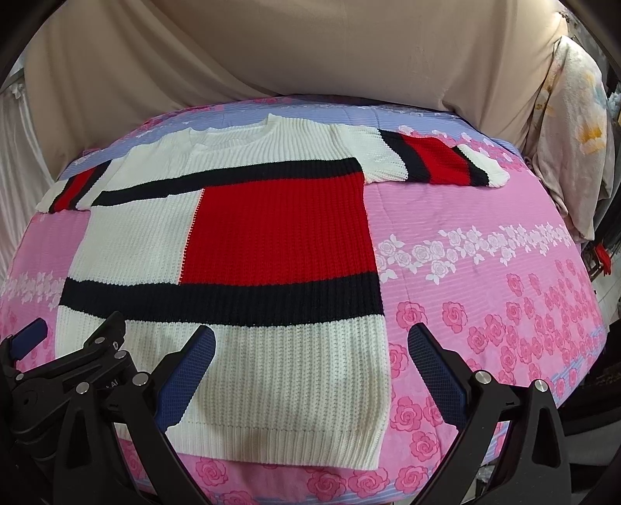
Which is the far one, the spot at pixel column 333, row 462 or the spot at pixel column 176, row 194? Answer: the spot at pixel column 176, row 194
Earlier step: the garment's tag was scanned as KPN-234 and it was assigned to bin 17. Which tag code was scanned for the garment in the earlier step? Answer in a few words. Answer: KPN-234
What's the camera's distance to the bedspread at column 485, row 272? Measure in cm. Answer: 28.3 centimeters
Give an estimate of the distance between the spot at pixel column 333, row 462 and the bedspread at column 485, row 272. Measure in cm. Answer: 31.3 centimeters
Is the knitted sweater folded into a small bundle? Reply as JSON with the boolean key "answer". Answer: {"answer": false}
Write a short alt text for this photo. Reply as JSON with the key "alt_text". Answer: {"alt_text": "A knitted garment laid out on a floral-patterned cover, seen from above with dark gripper fingers in the foreground"}
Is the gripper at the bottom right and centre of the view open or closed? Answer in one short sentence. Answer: The gripper is open.
